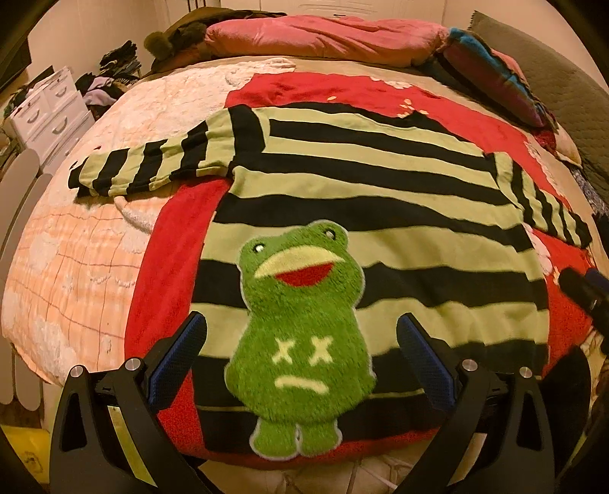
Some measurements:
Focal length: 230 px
viewer distance to the surface at (382, 62) (inches)	23.2
measured depth of the surface at (254, 335) (inches)	6.6
the surface at (399, 192) range from camera (inches)	10.5
the surface at (341, 266)/the surface at (359, 92) farther from lens	surface at (359, 92)
camera depth of the surface at (208, 413) (inches)	5.3
camera range to the surface at (340, 91) (inches)	15.7
